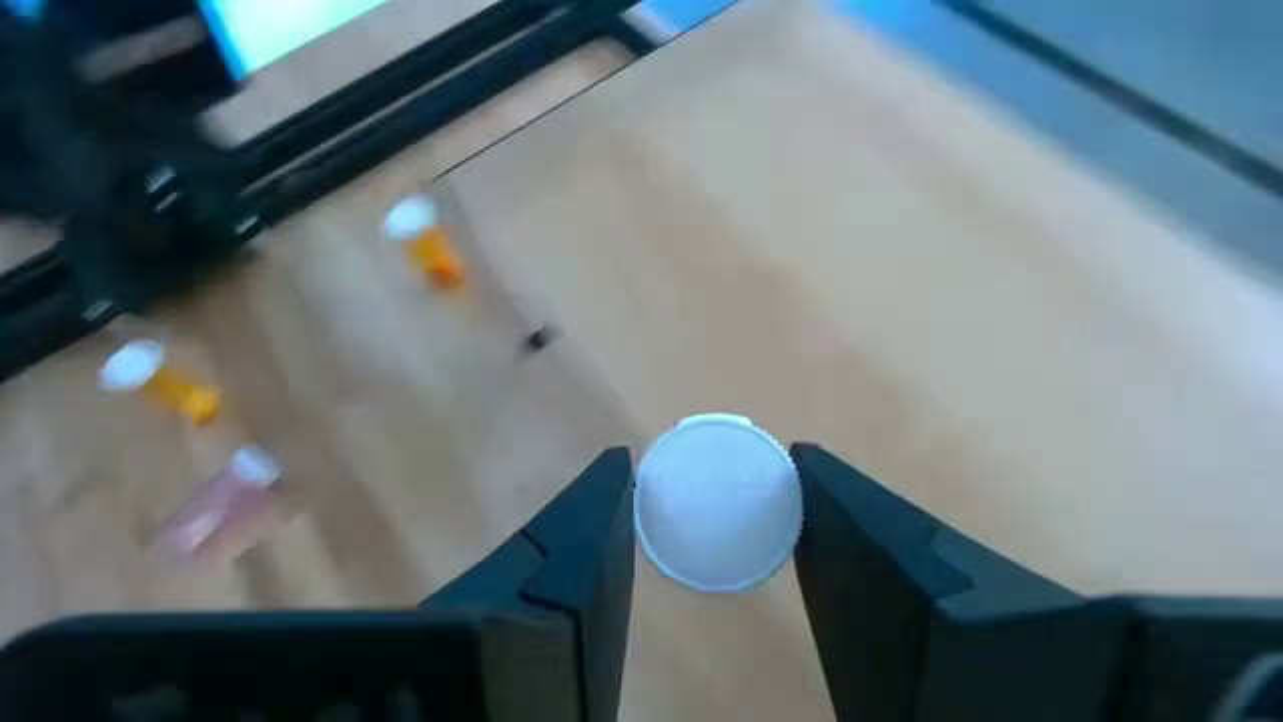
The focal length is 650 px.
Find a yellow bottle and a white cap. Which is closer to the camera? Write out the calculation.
Yellow bottle: pixel (141, 372), depth ≈ 36.1 cm
White cap: pixel (718, 488), depth ≈ 9.4 cm
Depths: 9.4 < 36.1
Closer: white cap
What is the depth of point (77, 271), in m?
0.429
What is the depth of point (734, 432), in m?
0.097
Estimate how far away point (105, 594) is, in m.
0.361
